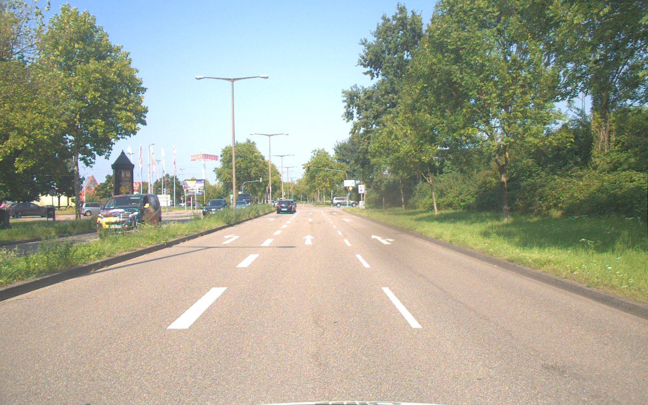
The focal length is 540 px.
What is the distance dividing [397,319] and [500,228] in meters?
14.1

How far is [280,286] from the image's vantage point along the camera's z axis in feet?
32.4

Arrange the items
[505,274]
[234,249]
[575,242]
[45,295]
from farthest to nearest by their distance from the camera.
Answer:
[234,249] → [575,242] → [505,274] → [45,295]

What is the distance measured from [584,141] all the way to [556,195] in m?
7.20

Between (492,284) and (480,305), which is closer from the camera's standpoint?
(480,305)

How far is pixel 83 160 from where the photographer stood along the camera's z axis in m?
38.1

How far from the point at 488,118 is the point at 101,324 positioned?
20579mm

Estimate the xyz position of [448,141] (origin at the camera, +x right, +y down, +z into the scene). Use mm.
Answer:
(5067, -2344, 23282)

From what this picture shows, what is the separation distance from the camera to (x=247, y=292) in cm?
903

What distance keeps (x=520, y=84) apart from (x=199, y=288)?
17419 millimetres

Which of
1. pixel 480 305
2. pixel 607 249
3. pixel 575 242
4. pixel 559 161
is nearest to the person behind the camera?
pixel 480 305

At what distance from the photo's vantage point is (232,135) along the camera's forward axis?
39.8 m

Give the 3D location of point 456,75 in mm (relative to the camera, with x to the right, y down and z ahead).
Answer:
(5059, -4688, 21607)

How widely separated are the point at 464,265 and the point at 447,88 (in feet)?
48.0

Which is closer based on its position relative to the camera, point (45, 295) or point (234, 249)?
point (45, 295)

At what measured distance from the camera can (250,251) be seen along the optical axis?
1618cm

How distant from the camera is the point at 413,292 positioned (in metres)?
9.16

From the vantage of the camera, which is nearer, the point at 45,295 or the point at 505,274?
the point at 45,295

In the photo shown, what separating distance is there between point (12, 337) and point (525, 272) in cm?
923

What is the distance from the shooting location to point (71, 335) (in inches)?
238

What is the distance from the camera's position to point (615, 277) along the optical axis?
9.00 metres

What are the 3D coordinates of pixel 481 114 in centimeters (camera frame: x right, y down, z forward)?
(629, -332, 2246)

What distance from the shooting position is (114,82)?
3310 centimetres
